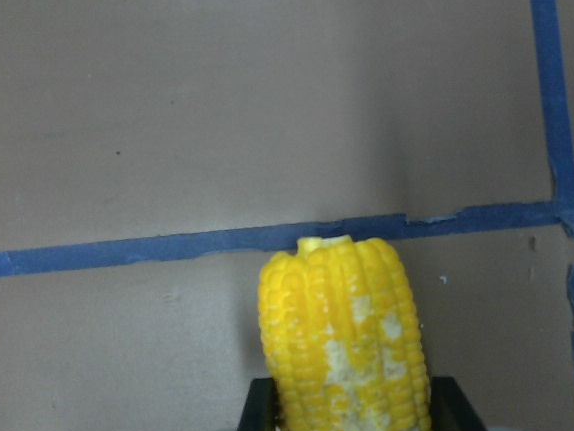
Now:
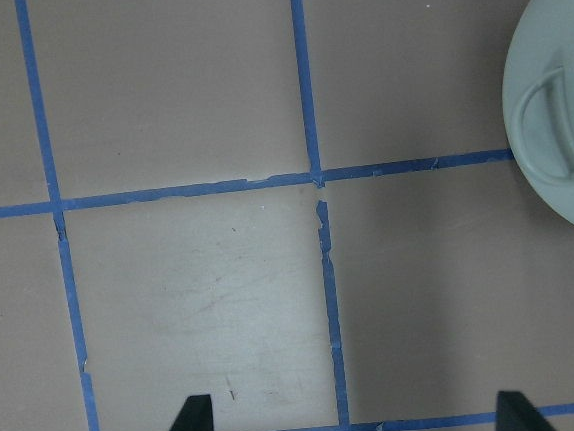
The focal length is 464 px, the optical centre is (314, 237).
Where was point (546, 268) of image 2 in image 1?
out of view
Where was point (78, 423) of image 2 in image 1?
out of view
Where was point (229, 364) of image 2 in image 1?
out of view
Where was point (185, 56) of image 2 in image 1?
out of view
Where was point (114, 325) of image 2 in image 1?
out of view
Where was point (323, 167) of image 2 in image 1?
out of view
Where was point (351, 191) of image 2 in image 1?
out of view
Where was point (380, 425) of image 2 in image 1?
out of view
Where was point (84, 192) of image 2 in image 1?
[32, 237]
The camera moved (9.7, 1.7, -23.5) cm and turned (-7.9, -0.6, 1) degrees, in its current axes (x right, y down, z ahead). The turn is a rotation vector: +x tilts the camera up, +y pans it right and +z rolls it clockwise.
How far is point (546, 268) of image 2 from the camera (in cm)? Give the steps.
Same point in image 1: out of view, so can't triangulate
Depth ≈ 41.1 cm
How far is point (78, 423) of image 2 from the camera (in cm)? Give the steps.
Same point in image 1: out of view, so can't triangulate
Depth ≈ 44.6 cm
